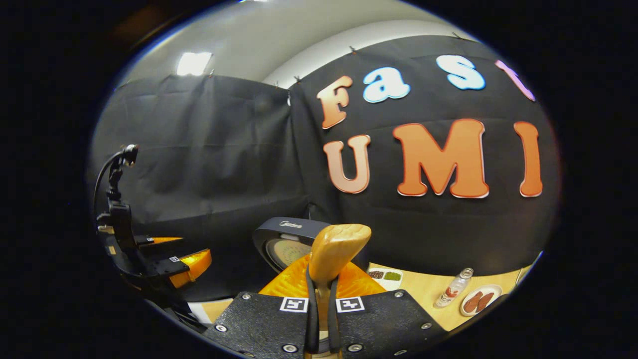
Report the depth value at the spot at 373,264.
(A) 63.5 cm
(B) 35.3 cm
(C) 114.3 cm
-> A
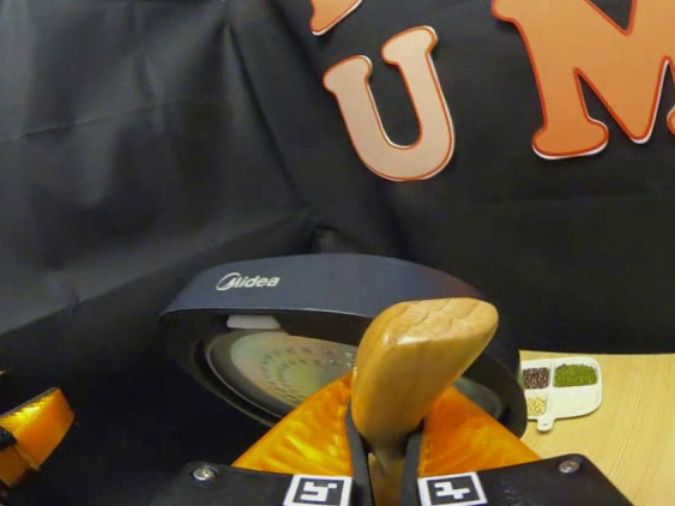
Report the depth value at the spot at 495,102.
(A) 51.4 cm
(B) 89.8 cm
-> A
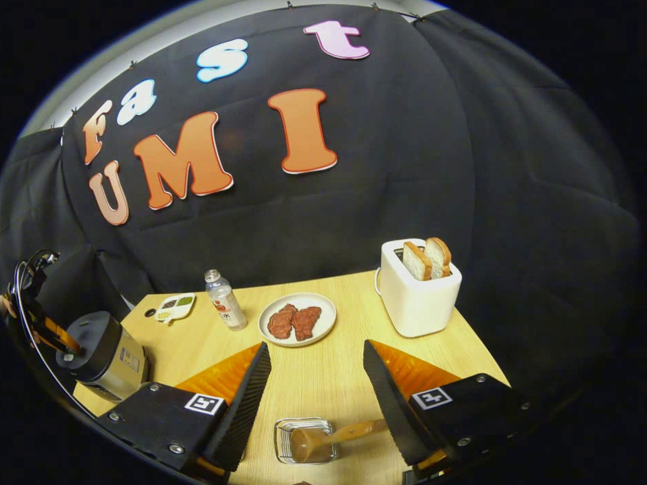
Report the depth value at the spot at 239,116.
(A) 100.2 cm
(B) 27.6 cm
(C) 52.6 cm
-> C
